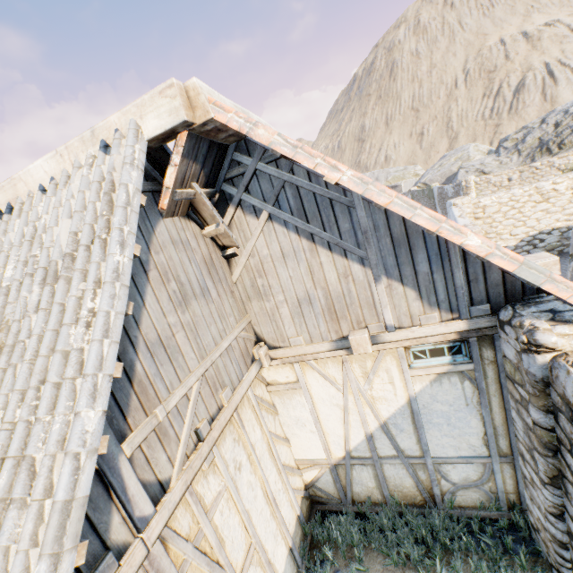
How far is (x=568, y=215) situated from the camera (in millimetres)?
10961

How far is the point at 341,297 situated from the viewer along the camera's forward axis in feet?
11.4

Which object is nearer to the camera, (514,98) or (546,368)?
(546,368)

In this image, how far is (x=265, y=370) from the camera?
4.29 m

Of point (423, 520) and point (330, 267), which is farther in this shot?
point (423, 520)

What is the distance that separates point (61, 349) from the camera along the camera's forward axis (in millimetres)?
1879

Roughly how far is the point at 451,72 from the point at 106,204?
81572 mm

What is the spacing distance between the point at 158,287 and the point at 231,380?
4.52ft

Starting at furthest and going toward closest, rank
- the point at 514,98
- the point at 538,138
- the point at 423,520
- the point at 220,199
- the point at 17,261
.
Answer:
the point at 514,98 > the point at 538,138 > the point at 423,520 > the point at 220,199 > the point at 17,261

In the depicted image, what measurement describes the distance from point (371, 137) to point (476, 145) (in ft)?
139

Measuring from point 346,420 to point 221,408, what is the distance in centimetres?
203

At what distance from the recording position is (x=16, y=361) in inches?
82.8

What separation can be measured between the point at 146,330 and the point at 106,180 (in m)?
1.25

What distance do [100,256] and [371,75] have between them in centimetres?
10045

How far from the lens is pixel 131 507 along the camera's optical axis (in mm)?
1891

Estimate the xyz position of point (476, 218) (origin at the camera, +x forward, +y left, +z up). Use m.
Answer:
(11.75, -7.80, 2.77)

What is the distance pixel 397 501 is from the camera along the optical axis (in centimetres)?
439

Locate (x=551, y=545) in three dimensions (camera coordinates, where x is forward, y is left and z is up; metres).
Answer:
(3.13, -2.90, -2.83)

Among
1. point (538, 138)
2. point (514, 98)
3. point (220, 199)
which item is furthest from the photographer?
point (514, 98)

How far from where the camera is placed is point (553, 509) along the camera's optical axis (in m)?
2.91

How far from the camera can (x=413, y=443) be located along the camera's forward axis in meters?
4.00

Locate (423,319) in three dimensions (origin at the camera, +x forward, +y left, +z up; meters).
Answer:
(3.27, -1.57, -0.37)

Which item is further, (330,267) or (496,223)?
(496,223)
